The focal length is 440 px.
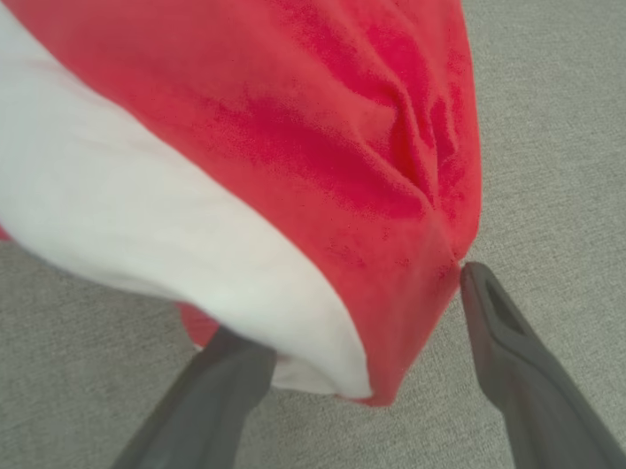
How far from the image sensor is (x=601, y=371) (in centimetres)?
16.6

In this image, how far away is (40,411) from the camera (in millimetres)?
139

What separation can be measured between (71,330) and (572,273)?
20.1 centimetres

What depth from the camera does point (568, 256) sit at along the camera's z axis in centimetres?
19.0

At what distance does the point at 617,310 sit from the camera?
0.592ft

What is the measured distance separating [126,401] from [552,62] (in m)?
0.276

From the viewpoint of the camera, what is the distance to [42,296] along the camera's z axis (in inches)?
6.00

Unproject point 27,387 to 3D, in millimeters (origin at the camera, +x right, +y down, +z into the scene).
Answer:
(-85, 46, 142)

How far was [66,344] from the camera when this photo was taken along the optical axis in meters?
0.146

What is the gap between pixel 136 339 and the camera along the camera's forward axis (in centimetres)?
15.0

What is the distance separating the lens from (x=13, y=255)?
0.160 metres

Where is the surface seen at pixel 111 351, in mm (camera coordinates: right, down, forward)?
(-63, 37, 147)

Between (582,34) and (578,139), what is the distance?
92 mm

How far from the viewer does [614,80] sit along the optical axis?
0.827 ft

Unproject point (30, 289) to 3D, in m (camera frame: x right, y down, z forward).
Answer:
(-0.090, 0.018, 0.154)
